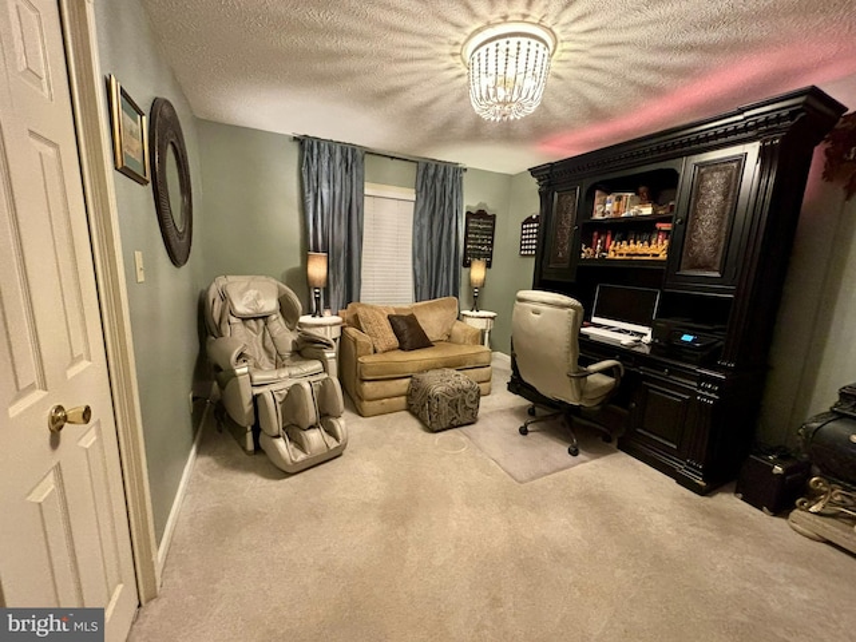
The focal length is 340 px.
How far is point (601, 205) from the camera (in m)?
2.873
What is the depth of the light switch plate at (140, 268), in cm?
137.8
